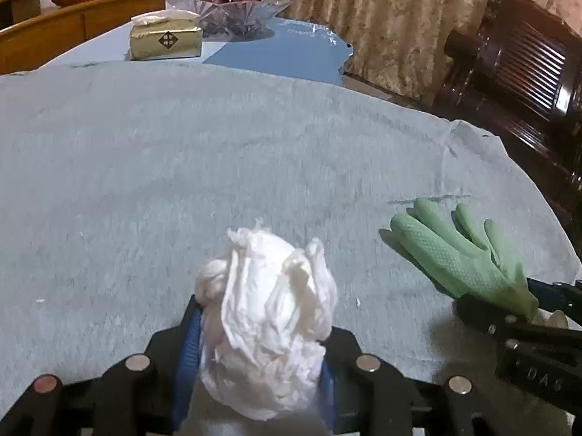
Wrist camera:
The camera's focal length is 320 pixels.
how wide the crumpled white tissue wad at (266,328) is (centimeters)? It measures about 4.0 cm.
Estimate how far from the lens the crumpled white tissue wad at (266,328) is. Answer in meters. The crumpled white tissue wad at (266,328) sits about 0.086 m away.
